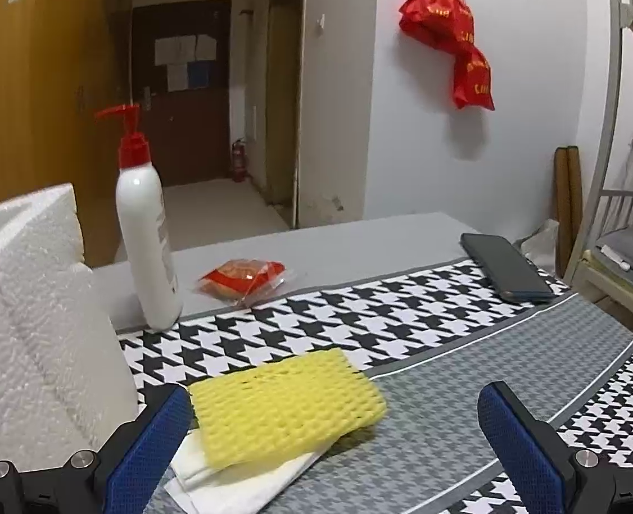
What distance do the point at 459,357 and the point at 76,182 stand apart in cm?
177.3

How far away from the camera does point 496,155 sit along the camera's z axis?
1.515m

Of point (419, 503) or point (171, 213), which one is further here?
point (171, 213)

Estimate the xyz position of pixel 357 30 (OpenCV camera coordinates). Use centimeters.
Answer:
(15.0, -92.0, 117.4)

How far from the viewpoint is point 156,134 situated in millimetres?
3171

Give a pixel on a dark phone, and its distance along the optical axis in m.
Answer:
[505, 266], 0.385 m

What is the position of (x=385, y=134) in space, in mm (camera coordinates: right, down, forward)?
(264, -480, 1274)

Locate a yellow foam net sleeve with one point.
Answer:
(287,405)

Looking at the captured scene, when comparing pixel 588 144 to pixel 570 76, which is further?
pixel 588 144

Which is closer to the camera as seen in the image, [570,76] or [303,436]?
[303,436]

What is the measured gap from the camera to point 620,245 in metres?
1.038

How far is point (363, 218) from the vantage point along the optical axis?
1.415 metres

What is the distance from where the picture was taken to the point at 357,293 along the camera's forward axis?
35.2cm

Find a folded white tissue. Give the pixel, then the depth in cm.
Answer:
(241, 494), 15.3 cm

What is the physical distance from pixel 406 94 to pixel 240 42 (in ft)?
8.809

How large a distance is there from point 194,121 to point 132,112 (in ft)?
11.472

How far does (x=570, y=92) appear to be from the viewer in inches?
59.87

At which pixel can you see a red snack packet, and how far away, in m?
[241, 277], 0.334 m

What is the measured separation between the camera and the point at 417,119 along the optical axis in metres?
1.287

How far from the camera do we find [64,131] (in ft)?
3.926

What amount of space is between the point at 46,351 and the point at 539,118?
82.95 inches
